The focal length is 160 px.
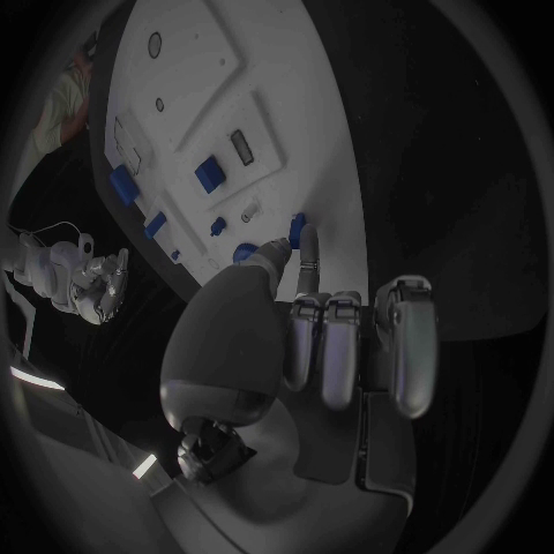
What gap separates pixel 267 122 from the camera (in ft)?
0.297

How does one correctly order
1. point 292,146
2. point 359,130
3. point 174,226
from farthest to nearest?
1. point 174,226
2. point 292,146
3. point 359,130

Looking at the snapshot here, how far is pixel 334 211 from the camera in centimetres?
12.4

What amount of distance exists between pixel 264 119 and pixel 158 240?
308 millimetres

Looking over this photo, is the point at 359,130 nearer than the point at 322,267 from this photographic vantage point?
Yes

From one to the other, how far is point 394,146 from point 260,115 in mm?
95

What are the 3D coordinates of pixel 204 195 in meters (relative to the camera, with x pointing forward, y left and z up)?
(0.152, 0.084, 0.074)

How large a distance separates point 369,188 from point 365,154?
2.3cm

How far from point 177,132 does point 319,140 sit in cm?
13.5

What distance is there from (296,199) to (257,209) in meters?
0.043

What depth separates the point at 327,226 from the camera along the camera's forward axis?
0.450 ft

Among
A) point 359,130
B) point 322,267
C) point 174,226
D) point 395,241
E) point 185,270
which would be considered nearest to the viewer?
point 359,130

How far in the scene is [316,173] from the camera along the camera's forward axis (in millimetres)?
109

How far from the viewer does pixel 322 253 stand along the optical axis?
160mm

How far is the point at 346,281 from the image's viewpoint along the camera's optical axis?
0.564 ft

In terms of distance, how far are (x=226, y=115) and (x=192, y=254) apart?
204 mm

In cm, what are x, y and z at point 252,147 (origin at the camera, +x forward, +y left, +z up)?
(10.3, 2.1, 8.1)

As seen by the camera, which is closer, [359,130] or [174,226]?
[359,130]

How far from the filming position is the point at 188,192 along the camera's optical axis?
0.551ft

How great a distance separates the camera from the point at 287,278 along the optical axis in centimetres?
21.2

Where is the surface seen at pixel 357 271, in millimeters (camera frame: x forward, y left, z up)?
(157, -84, 6)

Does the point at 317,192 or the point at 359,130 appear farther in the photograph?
the point at 317,192

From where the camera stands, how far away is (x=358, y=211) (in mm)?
115
